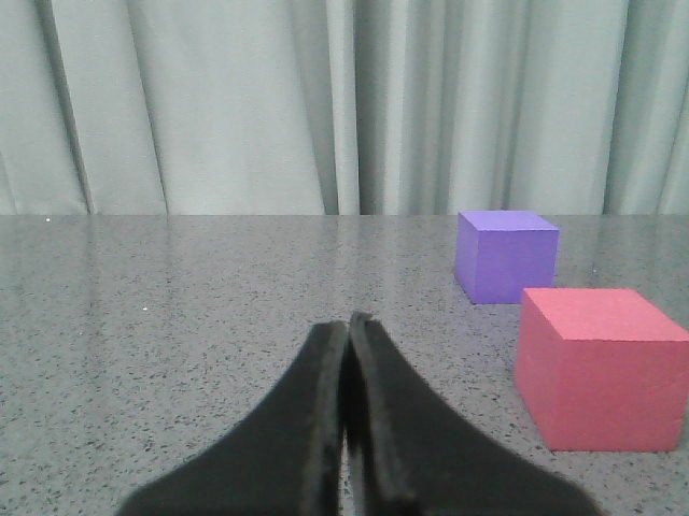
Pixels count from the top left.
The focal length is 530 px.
**depth from camera for the pink-red block at pixel (x=600, y=366)**
240 mm

**How far from the pink-red block at pixel (x=600, y=366) is point (x=419, y=356)?**
118 mm

**Point (x=10, y=370) is less than 600 mm from camera, true? Yes or no?**
yes

**How do point (x=659, y=215) and point (x=620, y=276) compare, which is closer to the camera?**
point (x=620, y=276)

**Find out if point (x=58, y=167) is farther than 2000 mm from the camera
Yes or no?**
no

**Determine the distance from point (x=10, y=370) to point (x=58, y=167).**
395 mm

**Less than 290 mm from the camera: is that where point (x=263, y=34) is? Yes or no?**
no

